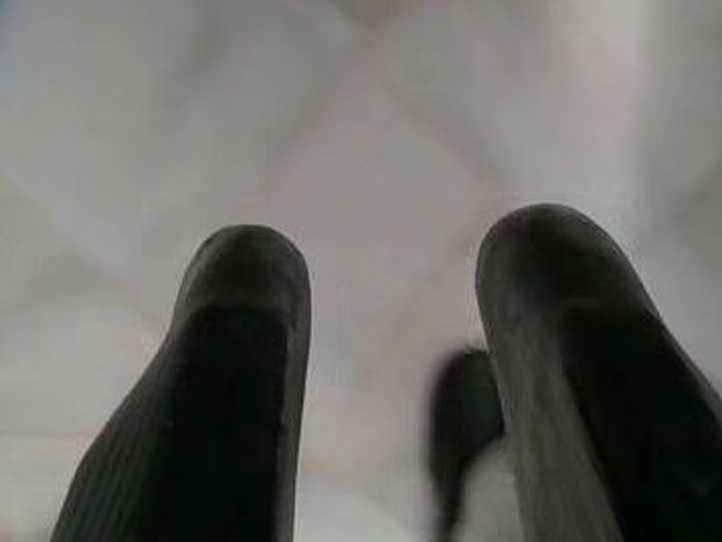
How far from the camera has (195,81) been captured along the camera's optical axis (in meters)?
0.67

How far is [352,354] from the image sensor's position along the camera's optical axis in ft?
2.14

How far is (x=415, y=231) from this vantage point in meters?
0.66

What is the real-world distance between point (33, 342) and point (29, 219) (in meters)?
0.10

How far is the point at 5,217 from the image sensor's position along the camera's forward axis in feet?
2.14

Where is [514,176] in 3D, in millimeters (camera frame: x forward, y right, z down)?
(658, 123, -75)

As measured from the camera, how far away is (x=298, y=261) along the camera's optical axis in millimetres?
95

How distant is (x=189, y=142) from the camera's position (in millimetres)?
657

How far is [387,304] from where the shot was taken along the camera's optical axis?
655 mm

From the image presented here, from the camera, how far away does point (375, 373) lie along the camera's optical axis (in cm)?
65.4

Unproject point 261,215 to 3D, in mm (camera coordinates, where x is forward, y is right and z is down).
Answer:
(654, -78, -45)

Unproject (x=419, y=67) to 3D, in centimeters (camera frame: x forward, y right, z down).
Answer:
(65.8, 4.7, -16.4)

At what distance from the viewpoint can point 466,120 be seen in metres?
0.66
